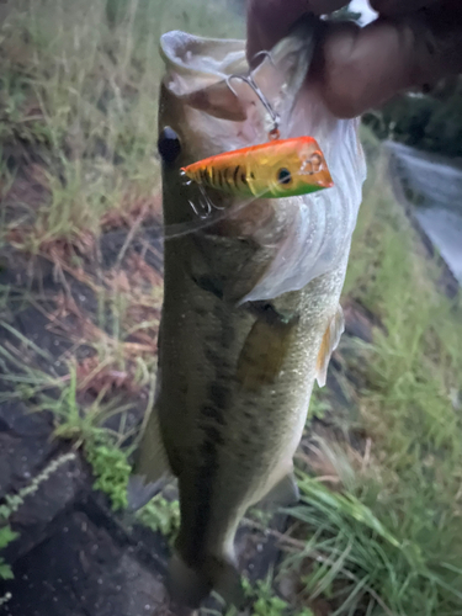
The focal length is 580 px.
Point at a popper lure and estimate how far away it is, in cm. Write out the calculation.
Location: (265, 165)
Edge pixels: (181, 170), (325, 163)
Size in the image = sqrt((325 - 181)**2 + (170 - 163)**2) = 144 px
Actual size ~ 5.6 cm
Depth = focal length * actual size / size in the image = 580 * 5.6 / 144 = 22.6 cm
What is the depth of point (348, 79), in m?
0.27
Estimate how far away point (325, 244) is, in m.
0.34
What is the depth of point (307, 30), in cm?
27.3
